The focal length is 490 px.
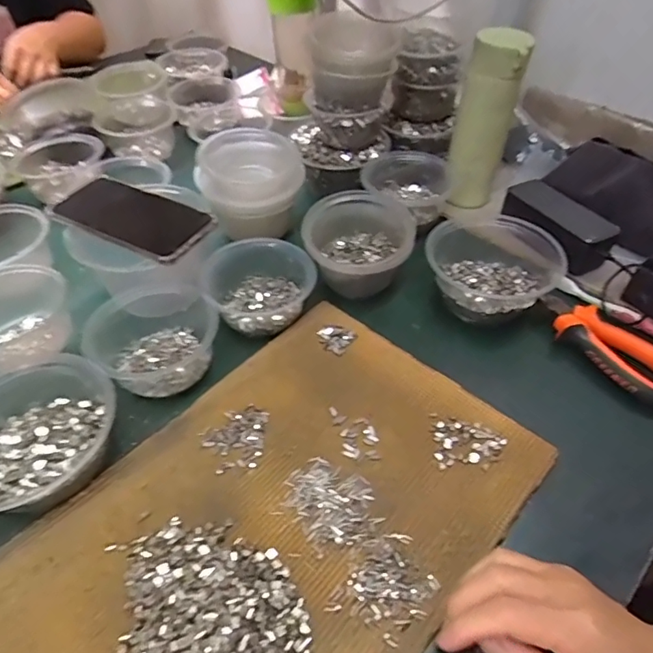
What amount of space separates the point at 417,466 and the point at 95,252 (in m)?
0.36

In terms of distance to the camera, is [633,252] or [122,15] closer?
[633,252]

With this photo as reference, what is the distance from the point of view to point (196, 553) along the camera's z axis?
0.34 meters

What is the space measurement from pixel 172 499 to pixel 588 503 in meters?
0.33

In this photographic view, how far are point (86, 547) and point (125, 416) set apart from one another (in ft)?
0.39

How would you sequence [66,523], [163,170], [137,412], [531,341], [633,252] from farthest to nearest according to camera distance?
[163,170] → [633,252] → [531,341] → [137,412] → [66,523]

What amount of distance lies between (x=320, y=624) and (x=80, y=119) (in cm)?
70.1

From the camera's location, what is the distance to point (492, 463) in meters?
0.39

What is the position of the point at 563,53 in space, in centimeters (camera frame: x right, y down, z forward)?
(32.9, -37.9, 68.1)

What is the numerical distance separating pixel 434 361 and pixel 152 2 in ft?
4.38

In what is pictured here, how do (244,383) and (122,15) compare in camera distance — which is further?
(122,15)

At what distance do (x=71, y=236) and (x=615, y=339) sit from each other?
53.9 centimetres

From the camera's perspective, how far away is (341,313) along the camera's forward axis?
20.14 inches

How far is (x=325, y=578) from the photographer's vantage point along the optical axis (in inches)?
13.32

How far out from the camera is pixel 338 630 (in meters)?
0.32

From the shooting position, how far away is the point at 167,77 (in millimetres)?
800

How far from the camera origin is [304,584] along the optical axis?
33.6 centimetres

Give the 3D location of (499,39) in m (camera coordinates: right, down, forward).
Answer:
(0.179, -0.295, 0.506)

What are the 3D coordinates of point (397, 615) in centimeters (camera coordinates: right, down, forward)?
(4.7, 19.2, 32.0)

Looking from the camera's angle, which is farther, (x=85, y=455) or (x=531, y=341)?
(x=531, y=341)

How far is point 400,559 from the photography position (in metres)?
0.34

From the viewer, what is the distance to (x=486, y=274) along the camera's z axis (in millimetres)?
551

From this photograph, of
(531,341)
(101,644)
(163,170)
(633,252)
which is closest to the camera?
(101,644)
